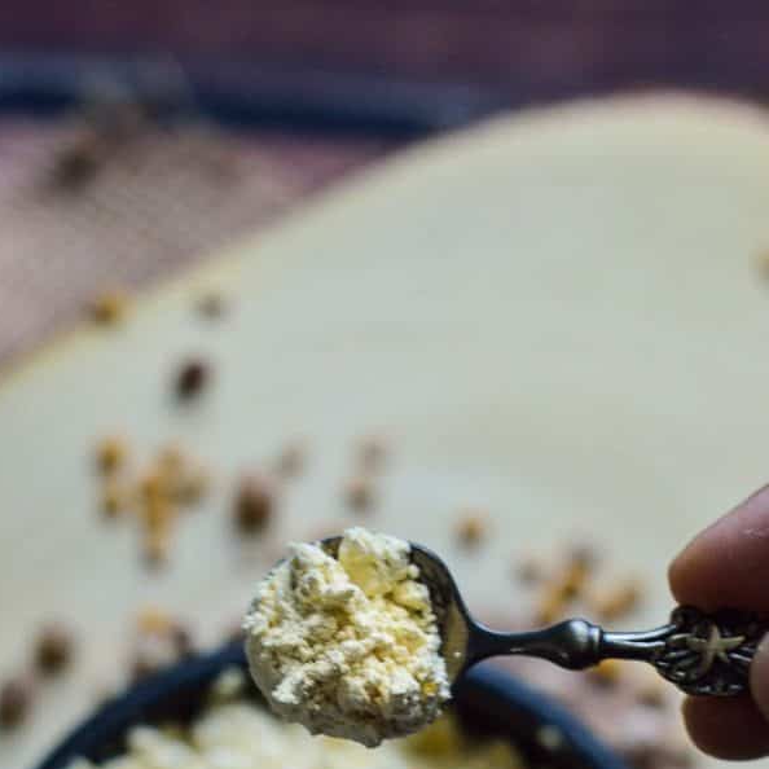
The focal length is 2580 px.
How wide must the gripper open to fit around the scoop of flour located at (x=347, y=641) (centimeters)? Approximately 2.8 centimeters.
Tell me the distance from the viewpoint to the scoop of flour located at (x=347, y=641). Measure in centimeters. Approximately 33.3 centimeters.
